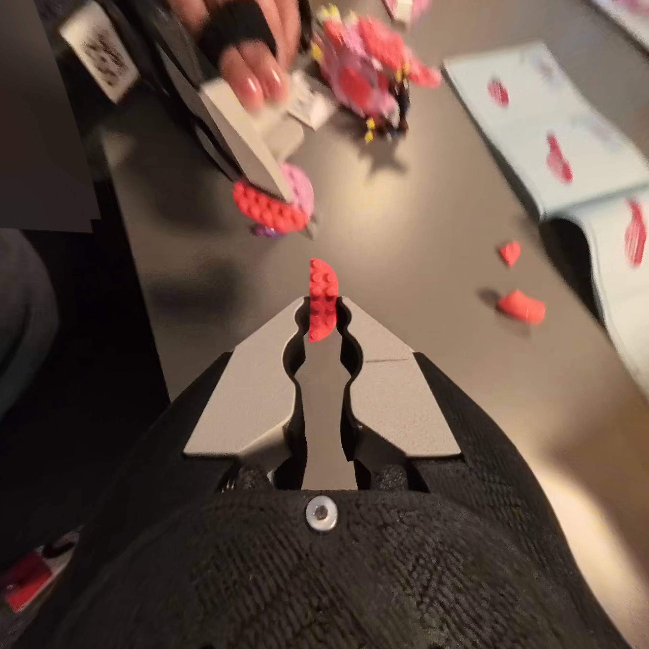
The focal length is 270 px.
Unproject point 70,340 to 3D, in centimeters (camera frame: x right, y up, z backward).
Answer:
(-26.2, -1.7, -28.1)

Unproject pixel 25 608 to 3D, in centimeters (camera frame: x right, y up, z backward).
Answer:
(-32.1, -30.6, -29.3)

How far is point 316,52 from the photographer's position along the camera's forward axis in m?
0.255

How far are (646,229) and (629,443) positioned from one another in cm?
16.7

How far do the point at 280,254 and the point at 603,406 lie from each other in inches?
10.59

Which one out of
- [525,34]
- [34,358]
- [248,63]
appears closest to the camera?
[248,63]

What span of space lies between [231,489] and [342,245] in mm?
197

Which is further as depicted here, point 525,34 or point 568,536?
point 525,34

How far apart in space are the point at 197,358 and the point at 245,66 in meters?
0.176

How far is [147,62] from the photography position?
0.566 ft

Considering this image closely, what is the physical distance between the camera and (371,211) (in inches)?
9.28

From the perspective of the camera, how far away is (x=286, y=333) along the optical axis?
0.346ft

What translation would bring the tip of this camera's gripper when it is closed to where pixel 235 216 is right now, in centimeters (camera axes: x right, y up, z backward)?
(-7.4, 7.7, -7.4)

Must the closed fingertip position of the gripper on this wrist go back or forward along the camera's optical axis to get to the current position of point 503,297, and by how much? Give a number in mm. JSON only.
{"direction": "forward", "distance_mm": 63}

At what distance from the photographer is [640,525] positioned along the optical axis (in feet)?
0.592

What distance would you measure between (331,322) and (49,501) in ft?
1.039

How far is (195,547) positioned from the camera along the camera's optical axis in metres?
0.046

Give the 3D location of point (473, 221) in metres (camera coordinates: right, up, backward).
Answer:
(0.130, 0.090, -0.238)

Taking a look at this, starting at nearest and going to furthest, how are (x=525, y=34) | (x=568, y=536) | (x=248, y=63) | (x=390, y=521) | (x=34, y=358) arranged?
1. (x=390, y=521)
2. (x=248, y=63)
3. (x=568, y=536)
4. (x=34, y=358)
5. (x=525, y=34)

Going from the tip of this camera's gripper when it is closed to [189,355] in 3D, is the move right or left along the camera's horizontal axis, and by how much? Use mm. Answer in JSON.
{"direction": "left", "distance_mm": 96}

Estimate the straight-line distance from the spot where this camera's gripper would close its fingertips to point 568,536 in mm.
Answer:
221

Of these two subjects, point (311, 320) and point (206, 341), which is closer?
point (311, 320)

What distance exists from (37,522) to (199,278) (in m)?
0.274

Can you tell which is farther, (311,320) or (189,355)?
(189,355)

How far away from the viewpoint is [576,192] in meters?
0.243

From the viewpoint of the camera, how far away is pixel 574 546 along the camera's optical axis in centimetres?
17.5

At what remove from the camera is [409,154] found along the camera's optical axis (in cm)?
25.4
